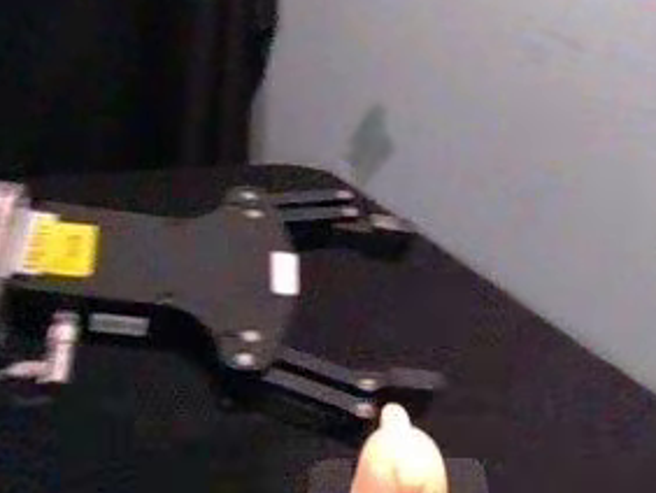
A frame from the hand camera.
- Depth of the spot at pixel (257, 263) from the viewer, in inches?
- 13.0in
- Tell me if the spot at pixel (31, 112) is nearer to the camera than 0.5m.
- no
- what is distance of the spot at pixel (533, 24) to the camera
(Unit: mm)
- 604mm
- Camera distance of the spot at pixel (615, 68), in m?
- 0.546m
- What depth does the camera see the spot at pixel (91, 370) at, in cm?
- 50.6cm
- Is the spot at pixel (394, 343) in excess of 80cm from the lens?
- no
